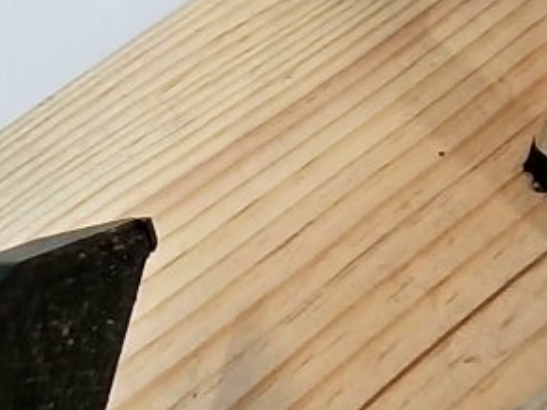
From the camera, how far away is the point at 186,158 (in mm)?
156

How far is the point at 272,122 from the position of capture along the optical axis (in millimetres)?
151

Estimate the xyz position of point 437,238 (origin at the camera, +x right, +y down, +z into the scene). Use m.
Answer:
(0.033, 0.007, 0.111)

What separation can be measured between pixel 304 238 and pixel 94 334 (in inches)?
2.07

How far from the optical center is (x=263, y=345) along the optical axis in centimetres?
11.5

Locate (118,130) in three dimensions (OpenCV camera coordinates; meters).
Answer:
(-0.040, -0.020, 0.157)

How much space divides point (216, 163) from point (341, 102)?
0.036 meters

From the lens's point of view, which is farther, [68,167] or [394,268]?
[68,167]

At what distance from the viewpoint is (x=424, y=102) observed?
0.133 m

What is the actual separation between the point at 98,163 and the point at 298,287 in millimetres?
65

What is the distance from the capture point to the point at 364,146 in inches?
5.22

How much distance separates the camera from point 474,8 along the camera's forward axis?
14.3 cm

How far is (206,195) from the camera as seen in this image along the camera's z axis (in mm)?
146

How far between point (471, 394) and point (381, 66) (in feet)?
0.283

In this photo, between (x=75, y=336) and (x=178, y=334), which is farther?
(x=178, y=334)

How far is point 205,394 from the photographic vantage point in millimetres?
115

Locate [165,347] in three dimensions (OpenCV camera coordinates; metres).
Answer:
(-0.022, 0.030, 0.126)

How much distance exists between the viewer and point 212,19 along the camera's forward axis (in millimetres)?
184

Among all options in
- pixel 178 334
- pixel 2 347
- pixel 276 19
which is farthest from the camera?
pixel 276 19

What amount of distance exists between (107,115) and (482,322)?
0.373 ft

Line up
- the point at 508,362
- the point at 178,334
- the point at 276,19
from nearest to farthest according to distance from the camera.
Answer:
the point at 508,362 < the point at 178,334 < the point at 276,19
